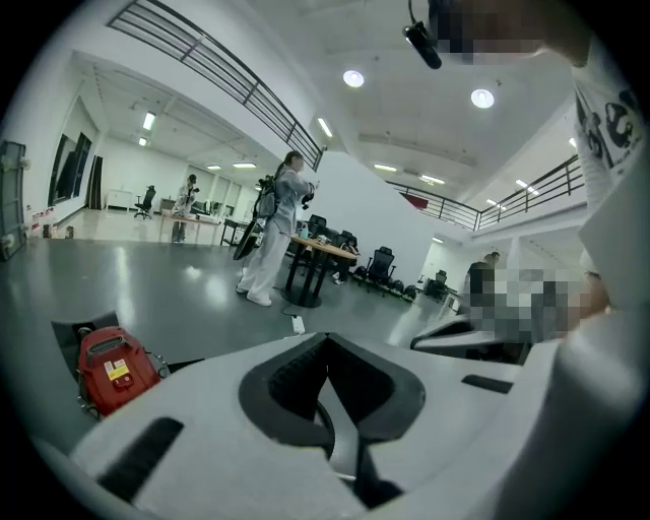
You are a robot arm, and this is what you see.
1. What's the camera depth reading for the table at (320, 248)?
Roughly 1.46 meters
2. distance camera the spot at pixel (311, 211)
Roughly 4.65 meters
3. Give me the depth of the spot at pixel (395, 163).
Roughly 7.12 meters
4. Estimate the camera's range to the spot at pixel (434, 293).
Roughly 5.16 meters
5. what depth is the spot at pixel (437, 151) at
Roughly 5.05 meters
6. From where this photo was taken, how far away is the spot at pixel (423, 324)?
Roughly 2.34 meters
